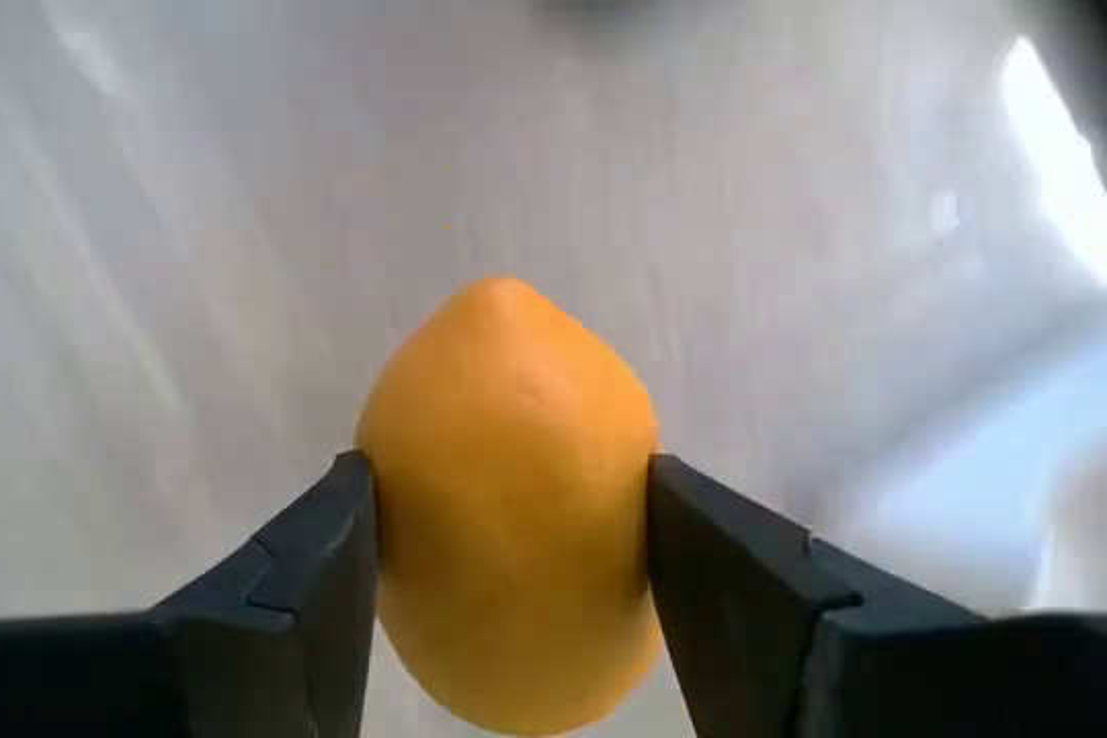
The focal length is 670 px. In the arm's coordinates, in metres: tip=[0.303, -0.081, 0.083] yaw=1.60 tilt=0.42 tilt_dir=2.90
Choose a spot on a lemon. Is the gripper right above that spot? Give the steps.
Lemon: pixel (509, 503)
Where the gripper would land: (527, 482)
Offset right in the picture ≈ -0.007 m
Offset up in the picture ≈ 0.000 m
Picture right, in the arm's axes = (cos(yaw), sin(yaw)) = (cos(1.60), sin(1.60)) = (-0.029, 1.000)
Picture up, in the arm's axes = (-sin(yaw), cos(yaw)) = (-1.000, -0.029)
Move = offset right · picture right + offset up · picture up = -0.007 · (-0.029, 1.000) + 0.000 · (-1.000, -0.029) = (0.000, -0.007) m
New position = tip + move = (0.303, -0.081) + (0.000, -0.007) = (0.303, -0.088) m
Distance to move = √(0.000² + (-0.007)²) = 0.007 m
Lined up (within 0.02 m)? 0.007 < 0.02, so yes
